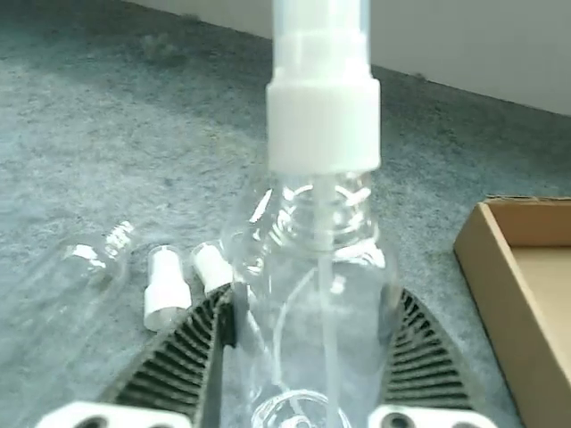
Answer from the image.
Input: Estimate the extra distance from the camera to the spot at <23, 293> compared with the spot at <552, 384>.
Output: 3.6 centimeters
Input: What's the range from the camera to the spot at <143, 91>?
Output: 33.8 centimeters
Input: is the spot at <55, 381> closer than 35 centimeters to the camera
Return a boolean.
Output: true
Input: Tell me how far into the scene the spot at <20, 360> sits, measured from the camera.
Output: 18.5 centimeters
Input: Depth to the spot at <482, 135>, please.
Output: 34.8 centimeters
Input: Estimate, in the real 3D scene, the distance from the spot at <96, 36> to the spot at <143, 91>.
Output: 11.1 centimeters
